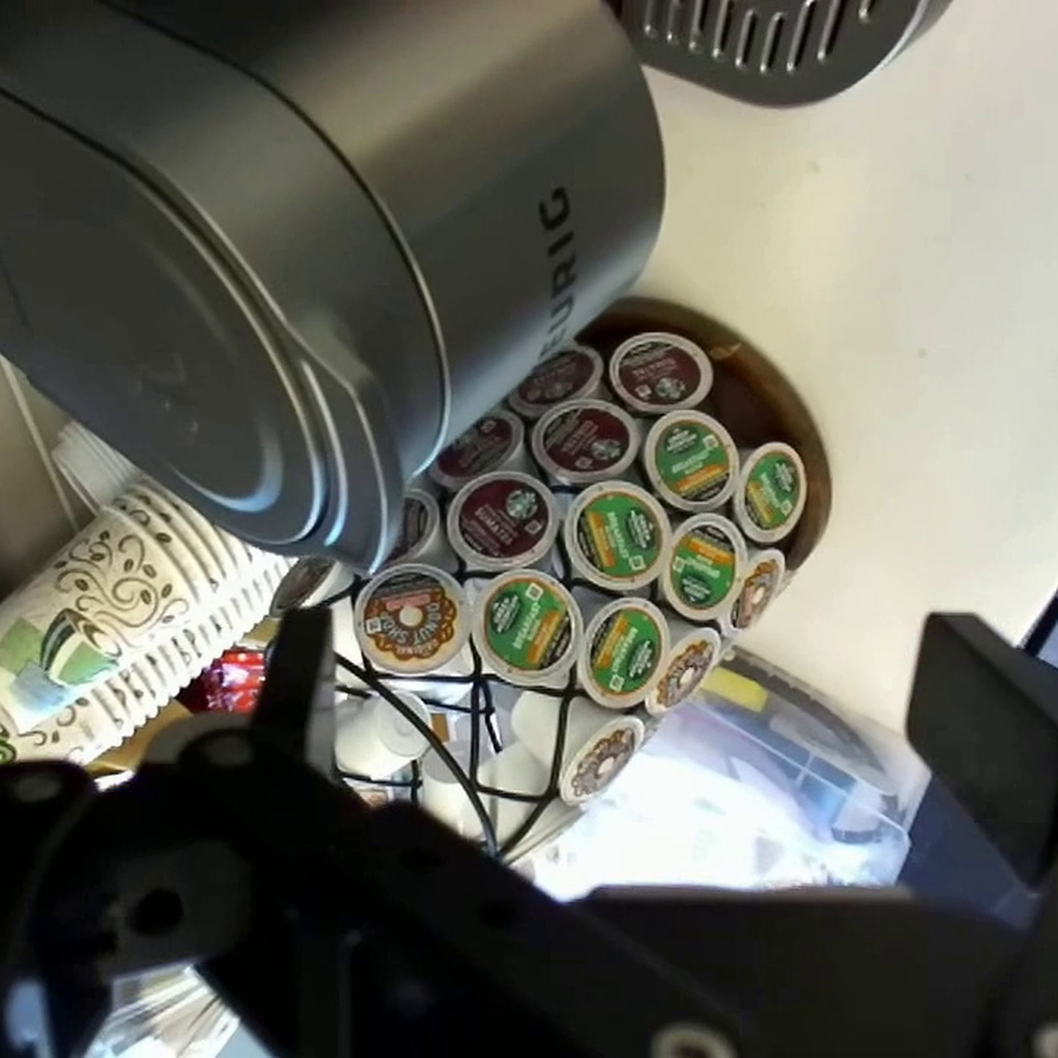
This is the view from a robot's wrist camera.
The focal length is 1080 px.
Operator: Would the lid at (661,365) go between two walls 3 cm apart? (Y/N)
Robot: N
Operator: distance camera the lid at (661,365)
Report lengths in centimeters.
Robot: Roughly 54.7 cm from the viewpoint.
